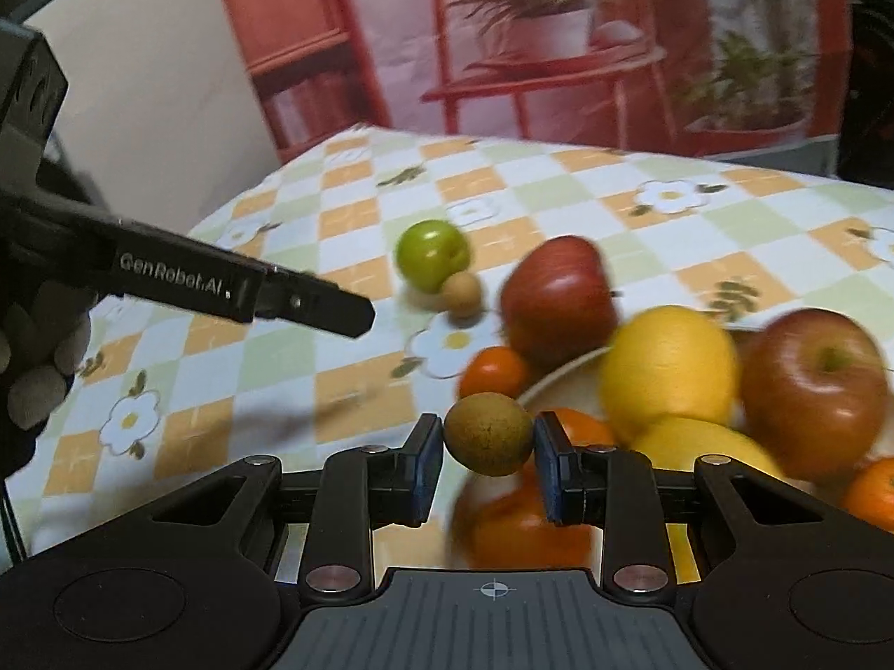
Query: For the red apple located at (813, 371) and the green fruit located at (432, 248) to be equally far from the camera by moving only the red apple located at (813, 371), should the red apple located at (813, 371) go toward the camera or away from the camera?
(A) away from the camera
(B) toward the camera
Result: A
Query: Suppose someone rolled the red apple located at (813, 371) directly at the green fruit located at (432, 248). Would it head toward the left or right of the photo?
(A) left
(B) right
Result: A
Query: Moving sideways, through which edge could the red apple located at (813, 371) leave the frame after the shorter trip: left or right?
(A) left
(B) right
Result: B
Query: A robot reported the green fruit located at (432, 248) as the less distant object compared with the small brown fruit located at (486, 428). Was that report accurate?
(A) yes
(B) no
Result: B
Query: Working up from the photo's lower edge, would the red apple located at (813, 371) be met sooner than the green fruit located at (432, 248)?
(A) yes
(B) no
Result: A
